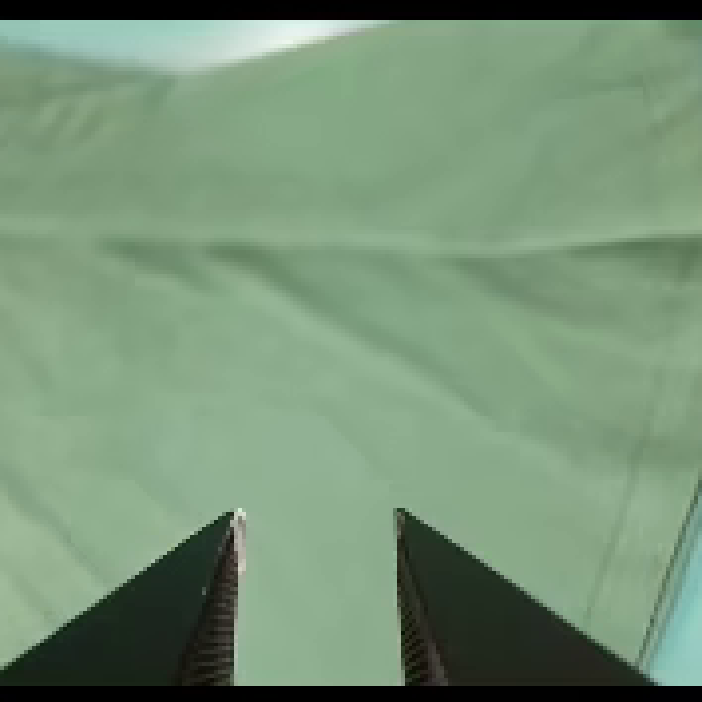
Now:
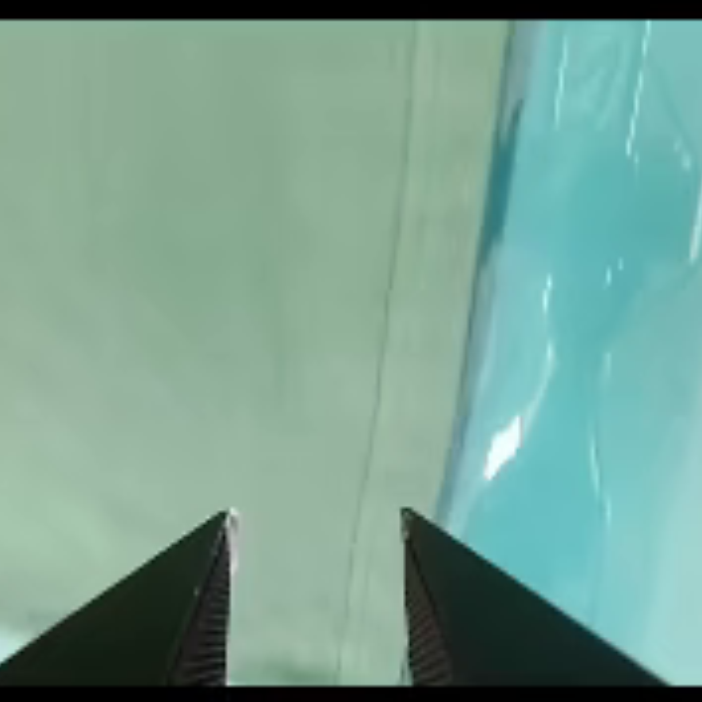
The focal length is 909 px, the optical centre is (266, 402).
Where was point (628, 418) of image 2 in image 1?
out of view
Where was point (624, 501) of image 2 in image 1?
out of view
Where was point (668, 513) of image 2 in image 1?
out of view
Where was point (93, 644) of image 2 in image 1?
on the gripper
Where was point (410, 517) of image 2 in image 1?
on the gripper
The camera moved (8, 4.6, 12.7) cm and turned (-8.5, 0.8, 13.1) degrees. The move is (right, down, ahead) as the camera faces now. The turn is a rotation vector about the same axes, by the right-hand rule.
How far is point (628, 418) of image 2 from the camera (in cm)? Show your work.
Same point in image 1: out of view, so can't triangulate
Depth ≈ 25.5 cm
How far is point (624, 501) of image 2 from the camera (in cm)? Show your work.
Same point in image 1: out of view, so can't triangulate
Depth ≈ 26.6 cm
